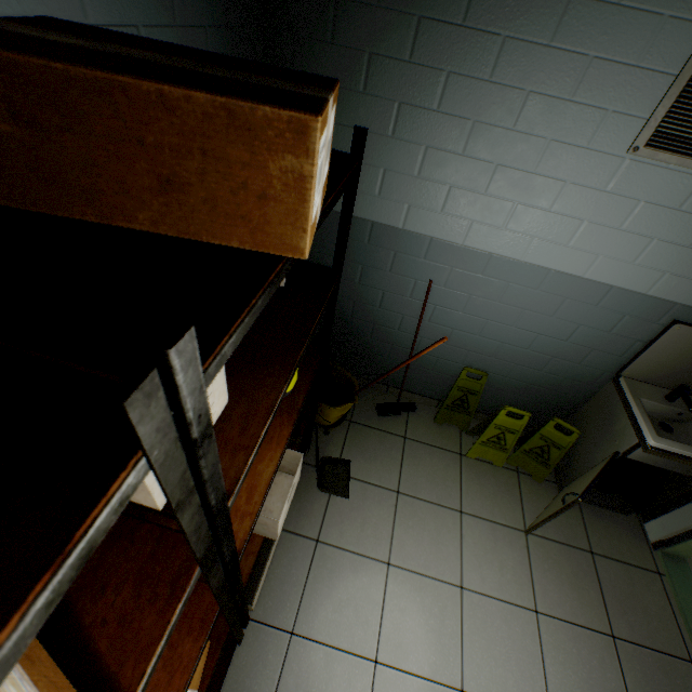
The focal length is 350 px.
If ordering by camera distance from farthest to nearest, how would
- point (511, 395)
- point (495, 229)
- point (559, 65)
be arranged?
point (511, 395) > point (495, 229) > point (559, 65)

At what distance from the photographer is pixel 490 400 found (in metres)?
3.13

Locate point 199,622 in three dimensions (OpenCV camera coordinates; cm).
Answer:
(-44, 84, 105)

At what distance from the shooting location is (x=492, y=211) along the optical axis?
2076 millimetres

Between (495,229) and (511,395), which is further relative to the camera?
(511,395)

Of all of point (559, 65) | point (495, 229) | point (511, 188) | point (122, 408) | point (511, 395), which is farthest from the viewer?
point (511, 395)

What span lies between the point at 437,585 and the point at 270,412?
2033 millimetres

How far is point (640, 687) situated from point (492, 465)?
145cm

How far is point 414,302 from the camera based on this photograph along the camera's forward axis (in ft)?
8.62

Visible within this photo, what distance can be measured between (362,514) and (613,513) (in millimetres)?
2119

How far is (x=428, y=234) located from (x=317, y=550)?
222 centimetres

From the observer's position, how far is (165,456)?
1.46 feet

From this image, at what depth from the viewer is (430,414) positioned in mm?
3264

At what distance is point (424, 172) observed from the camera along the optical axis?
6.64 feet

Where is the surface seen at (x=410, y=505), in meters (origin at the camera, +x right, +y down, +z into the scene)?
(0.49, 1.21, 2.62)

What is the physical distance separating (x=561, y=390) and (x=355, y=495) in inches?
74.5

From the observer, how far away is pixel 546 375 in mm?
2795

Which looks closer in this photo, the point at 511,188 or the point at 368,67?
the point at 368,67

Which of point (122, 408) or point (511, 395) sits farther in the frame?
point (511, 395)

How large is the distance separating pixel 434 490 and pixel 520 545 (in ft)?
2.30

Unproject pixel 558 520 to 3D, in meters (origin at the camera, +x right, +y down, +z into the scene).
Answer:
(1.68, 1.38, 2.73)

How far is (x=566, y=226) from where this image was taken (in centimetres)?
204

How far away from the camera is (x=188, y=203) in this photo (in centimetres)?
66
